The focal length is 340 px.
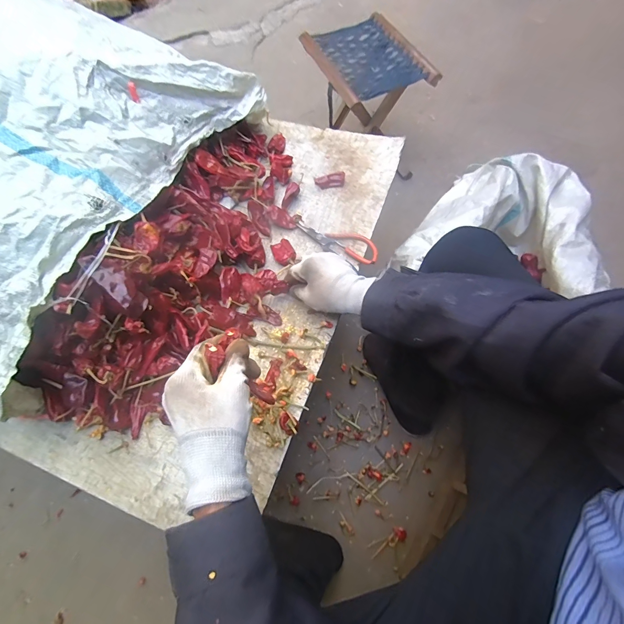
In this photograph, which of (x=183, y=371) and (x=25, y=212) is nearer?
(x=183, y=371)

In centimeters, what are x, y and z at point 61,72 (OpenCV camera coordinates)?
(-35.3, -33.8, 47.3)

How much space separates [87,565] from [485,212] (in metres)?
1.098

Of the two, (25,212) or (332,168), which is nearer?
(25,212)

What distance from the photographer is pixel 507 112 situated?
110.2 cm

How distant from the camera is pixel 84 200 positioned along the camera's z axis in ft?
1.432

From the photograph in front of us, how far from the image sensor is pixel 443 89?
1274mm

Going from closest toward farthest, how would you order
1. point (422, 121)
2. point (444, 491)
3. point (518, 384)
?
point (518, 384), point (444, 491), point (422, 121)

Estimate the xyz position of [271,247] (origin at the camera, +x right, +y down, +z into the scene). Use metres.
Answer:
(-0.074, -0.119, 0.615)

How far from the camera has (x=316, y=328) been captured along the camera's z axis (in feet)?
1.772

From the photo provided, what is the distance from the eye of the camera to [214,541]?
0.248 meters

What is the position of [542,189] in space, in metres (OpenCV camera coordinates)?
(0.518, -0.275, 0.754)

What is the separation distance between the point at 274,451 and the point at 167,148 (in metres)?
0.501

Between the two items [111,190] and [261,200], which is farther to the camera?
[261,200]

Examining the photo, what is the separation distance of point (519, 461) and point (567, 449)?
4.7 centimetres

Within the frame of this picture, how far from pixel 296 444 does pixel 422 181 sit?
34.10 inches

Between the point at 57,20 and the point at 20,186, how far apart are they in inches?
11.09

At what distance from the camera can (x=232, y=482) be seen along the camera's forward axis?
0.887ft

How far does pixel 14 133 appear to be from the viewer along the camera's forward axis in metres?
0.450

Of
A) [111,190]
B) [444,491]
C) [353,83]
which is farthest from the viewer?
[353,83]

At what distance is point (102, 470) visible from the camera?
0.470 meters

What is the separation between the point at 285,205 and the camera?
65.5cm

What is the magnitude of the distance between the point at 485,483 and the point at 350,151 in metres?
0.635
